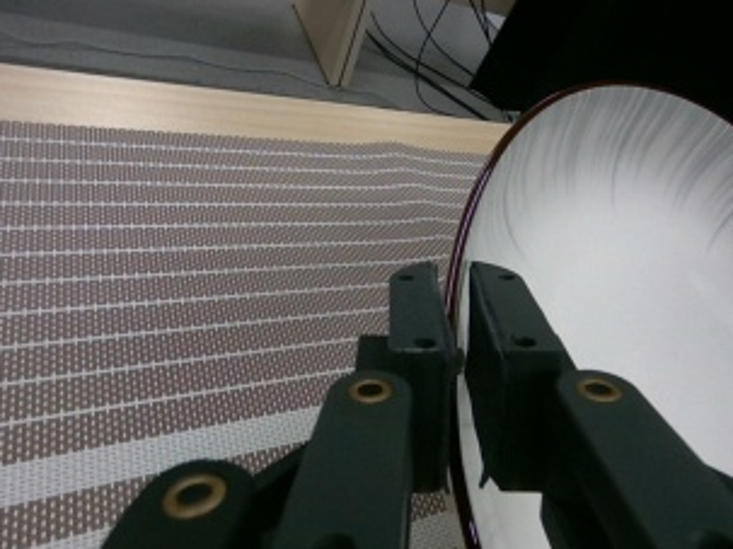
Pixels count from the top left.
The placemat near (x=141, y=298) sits 19.3 cm from the camera.
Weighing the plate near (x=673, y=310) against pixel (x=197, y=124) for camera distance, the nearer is the plate near (x=673, y=310).
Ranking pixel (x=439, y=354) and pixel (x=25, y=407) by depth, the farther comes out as pixel (x=25, y=407).
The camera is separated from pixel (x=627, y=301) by 17.1 cm.
